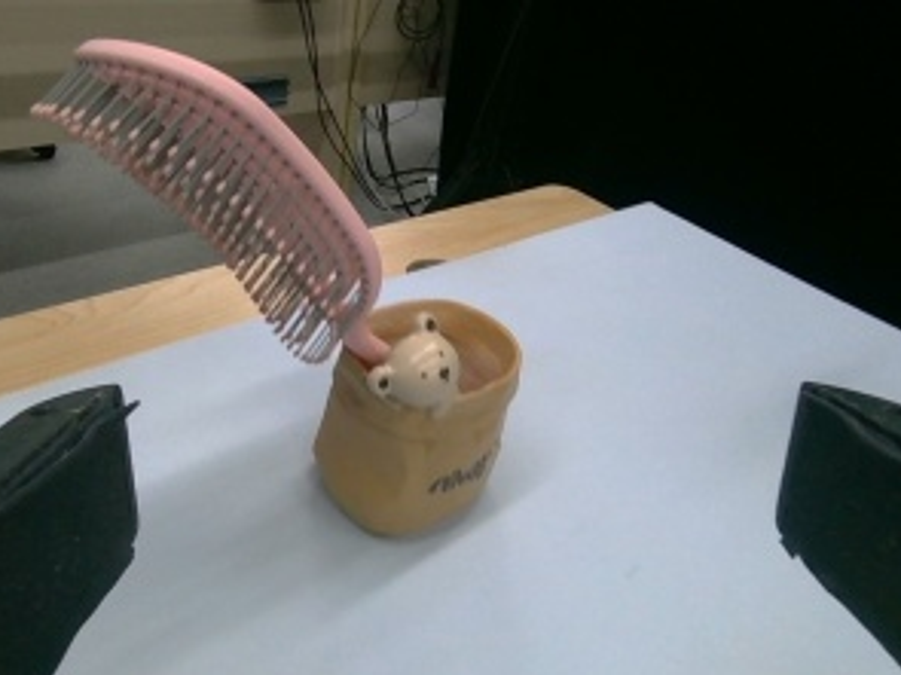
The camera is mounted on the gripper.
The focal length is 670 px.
Before I pick it up, is the little pale figurine located at (413, 380) wider than 6 centimetres?
Answer: No
Range to the little pale figurine located at (413, 380)?
Answer: Around 23.1 centimetres
For this image, determine the depth of the pink brush located at (163, 114).
Answer: Around 17.7 centimetres
